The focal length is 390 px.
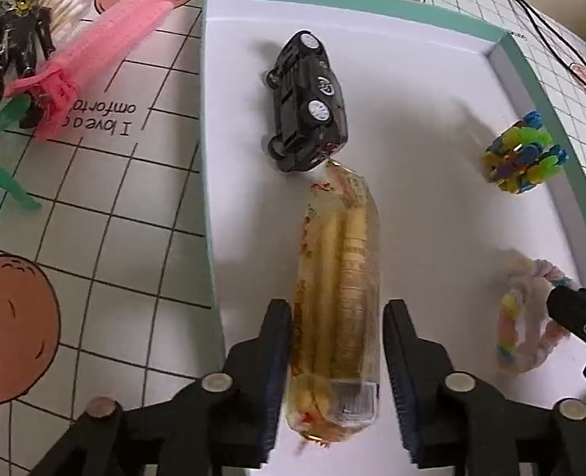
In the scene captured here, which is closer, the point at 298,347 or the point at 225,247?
the point at 298,347

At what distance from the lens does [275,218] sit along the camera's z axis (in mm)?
168

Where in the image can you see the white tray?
(541, 109)

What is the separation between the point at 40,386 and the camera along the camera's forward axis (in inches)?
4.78

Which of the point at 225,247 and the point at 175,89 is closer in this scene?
the point at 225,247

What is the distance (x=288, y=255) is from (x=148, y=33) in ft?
0.478

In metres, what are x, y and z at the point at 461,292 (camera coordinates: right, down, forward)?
(0.083, 0.028, 0.177)

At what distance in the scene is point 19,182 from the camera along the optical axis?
0.480 feet

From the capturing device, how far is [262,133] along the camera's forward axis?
181 millimetres

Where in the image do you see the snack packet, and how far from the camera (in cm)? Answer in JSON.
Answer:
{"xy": [338, 284], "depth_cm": 11.2}

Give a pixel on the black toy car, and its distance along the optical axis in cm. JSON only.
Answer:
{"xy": [308, 112], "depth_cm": 14.8}

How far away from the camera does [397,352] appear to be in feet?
0.309

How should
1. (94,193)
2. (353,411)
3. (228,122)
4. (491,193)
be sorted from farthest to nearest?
1. (491,193)
2. (228,122)
3. (94,193)
4. (353,411)

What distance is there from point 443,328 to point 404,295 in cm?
2.6

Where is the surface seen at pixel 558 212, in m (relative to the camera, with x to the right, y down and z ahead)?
(0.179, -0.015, 0.215)

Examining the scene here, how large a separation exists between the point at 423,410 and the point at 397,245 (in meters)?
0.112

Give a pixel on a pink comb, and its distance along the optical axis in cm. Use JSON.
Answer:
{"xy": [105, 47], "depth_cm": 15.2}

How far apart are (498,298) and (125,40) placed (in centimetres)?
23.5

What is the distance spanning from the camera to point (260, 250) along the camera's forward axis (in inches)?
6.35

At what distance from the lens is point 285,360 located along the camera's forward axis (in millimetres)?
99

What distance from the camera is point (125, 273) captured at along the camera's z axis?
14.7 centimetres
